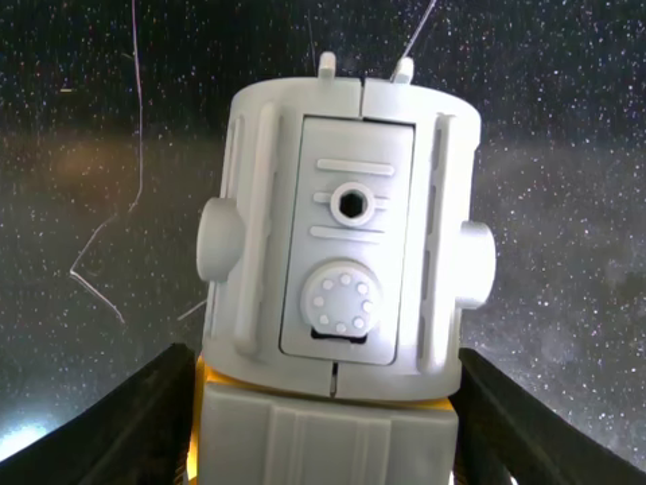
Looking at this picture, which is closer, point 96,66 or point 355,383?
point 355,383

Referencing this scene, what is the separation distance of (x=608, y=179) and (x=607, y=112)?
2.3 centimetres

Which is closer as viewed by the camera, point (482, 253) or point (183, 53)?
point (482, 253)

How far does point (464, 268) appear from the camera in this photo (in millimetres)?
72

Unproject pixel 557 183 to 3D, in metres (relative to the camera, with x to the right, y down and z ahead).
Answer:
(0.076, -0.019, 0.146)

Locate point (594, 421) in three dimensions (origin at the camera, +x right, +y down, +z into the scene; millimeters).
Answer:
(83, 55, 139)

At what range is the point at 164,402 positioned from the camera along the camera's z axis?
0.067m

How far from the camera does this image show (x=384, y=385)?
70 millimetres

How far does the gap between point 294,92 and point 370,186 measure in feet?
0.068

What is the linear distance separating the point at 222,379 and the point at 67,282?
90 mm

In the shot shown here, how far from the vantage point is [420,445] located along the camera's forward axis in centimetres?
6.9

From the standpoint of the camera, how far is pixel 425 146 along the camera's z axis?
7.3cm

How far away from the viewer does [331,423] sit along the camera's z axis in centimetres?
6.7

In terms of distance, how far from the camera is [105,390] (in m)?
0.132

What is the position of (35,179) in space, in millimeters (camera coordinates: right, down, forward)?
(-95, -21, 138)

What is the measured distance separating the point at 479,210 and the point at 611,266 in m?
0.045

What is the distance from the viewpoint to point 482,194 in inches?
5.69

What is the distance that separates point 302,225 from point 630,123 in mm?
136

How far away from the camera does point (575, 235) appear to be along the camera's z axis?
5.70 inches

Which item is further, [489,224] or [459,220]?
[489,224]
